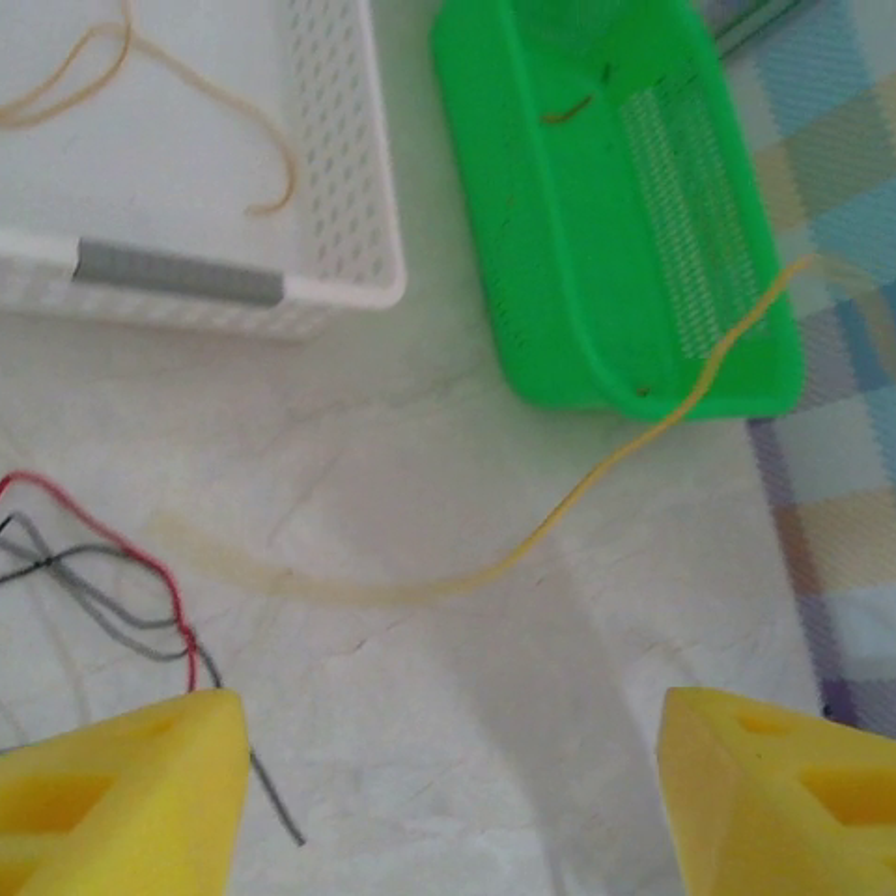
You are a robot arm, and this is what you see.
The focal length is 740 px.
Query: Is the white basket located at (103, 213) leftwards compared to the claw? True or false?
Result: True
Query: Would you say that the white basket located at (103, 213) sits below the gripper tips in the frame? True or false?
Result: False.
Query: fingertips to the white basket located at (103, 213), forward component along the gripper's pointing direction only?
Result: Approximately 11.6in.
